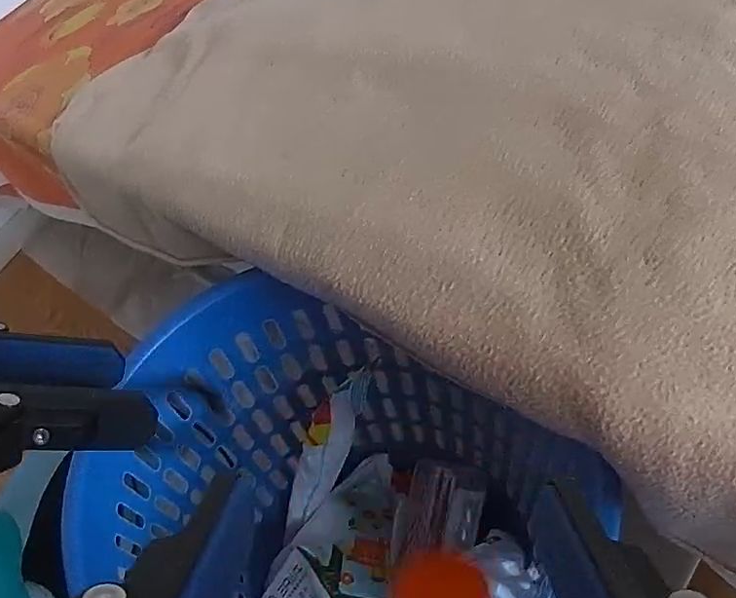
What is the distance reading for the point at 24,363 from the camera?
17.6 cm

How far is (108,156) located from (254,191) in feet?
0.391

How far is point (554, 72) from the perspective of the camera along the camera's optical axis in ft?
0.847

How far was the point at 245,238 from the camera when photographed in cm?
25.2

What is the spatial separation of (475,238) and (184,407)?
201mm

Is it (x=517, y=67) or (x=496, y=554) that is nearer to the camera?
(x=517, y=67)

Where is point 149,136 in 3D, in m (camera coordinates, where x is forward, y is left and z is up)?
(0.308, 0.121, 0.090)

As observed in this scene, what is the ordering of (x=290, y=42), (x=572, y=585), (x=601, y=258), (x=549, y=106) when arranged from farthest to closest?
1. (x=290, y=42)
2. (x=549, y=106)
3. (x=601, y=258)
4. (x=572, y=585)

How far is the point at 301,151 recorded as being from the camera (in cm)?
26.6

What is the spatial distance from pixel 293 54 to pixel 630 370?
0.247 meters

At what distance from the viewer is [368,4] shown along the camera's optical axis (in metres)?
0.331

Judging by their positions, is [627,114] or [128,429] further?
[627,114]

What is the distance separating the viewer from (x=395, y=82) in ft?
0.913

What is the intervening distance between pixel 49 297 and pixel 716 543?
2.659 ft

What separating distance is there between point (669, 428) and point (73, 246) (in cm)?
82.1

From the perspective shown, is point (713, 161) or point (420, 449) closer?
point (713, 161)

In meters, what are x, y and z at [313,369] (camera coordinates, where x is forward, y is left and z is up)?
(0.374, 0.034, -0.044)

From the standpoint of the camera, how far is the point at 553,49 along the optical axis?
0.269m

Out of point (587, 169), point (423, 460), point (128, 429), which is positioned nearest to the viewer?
point (128, 429)

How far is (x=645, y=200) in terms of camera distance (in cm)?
20.7

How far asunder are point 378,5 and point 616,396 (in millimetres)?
268

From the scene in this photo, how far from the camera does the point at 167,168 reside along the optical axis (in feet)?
0.943

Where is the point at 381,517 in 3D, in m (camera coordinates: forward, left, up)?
(0.419, -0.009, -0.160)
